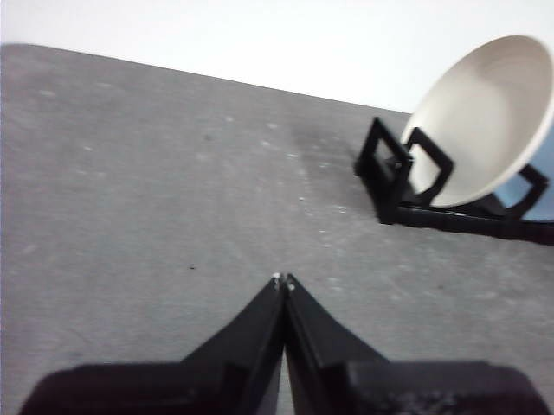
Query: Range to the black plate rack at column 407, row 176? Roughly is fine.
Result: 41 cm.
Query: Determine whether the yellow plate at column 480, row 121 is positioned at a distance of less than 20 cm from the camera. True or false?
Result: False.
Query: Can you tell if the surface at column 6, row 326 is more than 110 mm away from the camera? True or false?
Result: True.
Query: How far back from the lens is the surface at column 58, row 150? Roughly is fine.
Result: 40 cm.
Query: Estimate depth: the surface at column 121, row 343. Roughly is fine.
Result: 24 cm.
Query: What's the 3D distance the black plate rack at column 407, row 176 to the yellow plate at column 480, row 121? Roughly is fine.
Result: 13 cm.
